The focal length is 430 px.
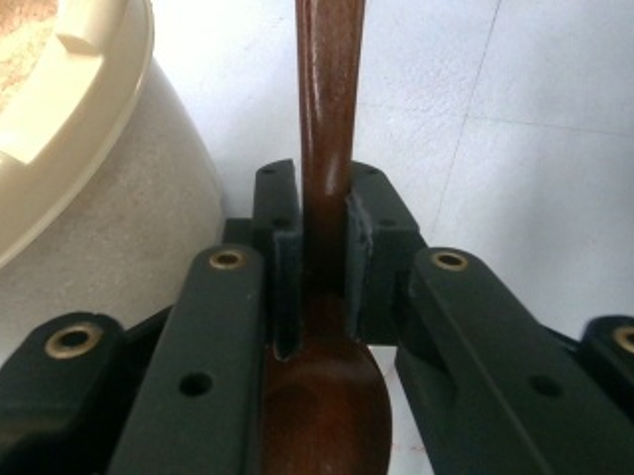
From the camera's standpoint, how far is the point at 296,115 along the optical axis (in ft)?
0.989

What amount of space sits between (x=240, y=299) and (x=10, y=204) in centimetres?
8.8

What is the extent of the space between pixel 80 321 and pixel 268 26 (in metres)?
0.344

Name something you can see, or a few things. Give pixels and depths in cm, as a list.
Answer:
- brown wooden spoon (327, 149): 9.5 cm

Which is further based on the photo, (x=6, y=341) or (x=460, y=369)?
(x=6, y=341)

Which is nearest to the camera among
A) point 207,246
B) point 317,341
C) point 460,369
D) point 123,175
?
point 460,369

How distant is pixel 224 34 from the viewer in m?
0.361

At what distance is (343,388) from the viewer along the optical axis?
3.92 inches

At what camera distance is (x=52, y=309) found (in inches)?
6.44

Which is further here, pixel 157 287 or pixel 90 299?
pixel 157 287

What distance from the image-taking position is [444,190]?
0.251 meters

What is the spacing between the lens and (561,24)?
29.4 cm

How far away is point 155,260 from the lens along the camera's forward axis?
191mm

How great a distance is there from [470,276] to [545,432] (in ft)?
0.111

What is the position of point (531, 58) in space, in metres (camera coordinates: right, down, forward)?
(0.137, -0.115, 0.285)

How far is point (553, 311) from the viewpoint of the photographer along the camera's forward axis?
0.209m

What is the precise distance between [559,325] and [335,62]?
0.176 m

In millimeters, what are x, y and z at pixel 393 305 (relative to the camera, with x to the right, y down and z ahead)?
(16, 14, 92)
